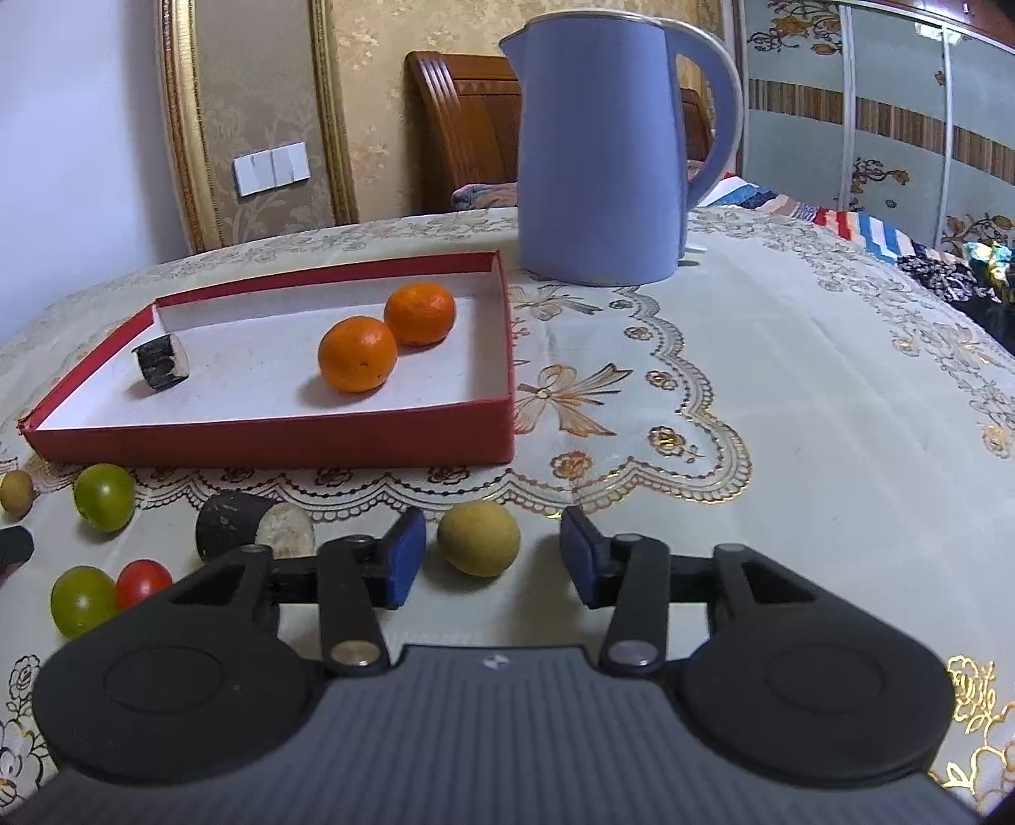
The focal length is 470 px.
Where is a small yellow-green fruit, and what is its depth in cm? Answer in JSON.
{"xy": [477, 534], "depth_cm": 14.0}
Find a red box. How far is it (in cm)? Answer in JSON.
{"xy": [255, 402], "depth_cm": 25.7}
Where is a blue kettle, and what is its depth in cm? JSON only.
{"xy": [604, 193], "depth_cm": 34.0}
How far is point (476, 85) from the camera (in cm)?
113.4
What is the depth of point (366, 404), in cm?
24.7
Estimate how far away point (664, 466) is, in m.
0.19
